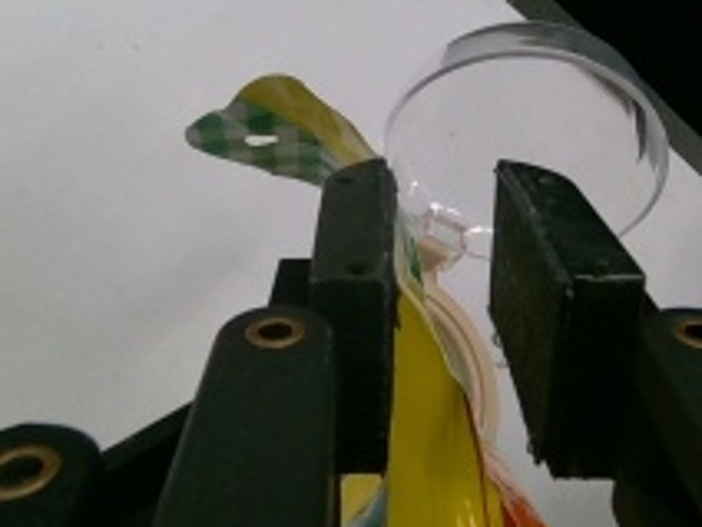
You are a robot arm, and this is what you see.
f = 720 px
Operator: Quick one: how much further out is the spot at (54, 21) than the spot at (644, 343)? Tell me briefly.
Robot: 9.6 inches.
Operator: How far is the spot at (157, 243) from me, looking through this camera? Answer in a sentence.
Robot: It's roughly 11.9 inches from the lens.
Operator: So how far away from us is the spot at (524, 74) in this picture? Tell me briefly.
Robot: Roughly 7.1 inches from the viewpoint.
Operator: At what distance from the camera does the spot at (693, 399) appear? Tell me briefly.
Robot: Somewhere near 2.6 inches.
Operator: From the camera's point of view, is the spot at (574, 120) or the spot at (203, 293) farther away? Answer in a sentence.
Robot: The spot at (203, 293) is deeper.
